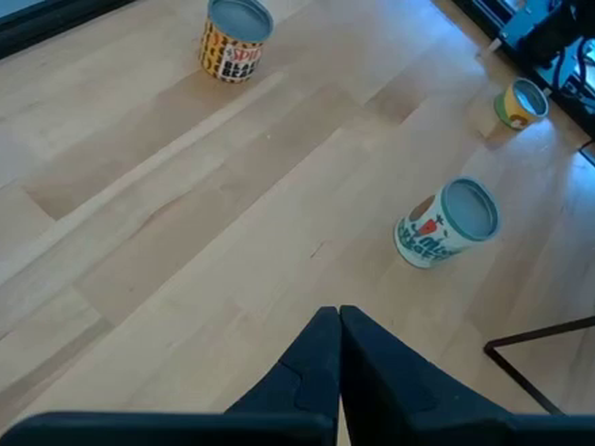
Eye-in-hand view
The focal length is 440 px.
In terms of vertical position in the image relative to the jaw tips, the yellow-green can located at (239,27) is further up.
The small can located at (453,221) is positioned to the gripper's right.
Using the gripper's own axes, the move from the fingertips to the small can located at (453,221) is 13.5 centimetres right, 5.8 centimetres down and 28.7 centimetres forward.
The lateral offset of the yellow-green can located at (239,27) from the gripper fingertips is 6.3 centimetres left.
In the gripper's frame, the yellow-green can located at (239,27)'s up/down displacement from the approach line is 11.1 centimetres up.
